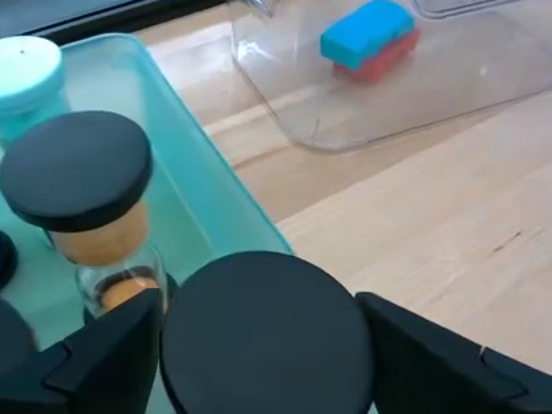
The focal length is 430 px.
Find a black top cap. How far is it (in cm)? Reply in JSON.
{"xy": [267, 346], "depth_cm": 8.8}
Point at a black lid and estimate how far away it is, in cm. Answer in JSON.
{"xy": [77, 163], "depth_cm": 13.0}
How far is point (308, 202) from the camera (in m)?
0.25
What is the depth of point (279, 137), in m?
0.28
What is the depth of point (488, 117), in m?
0.29
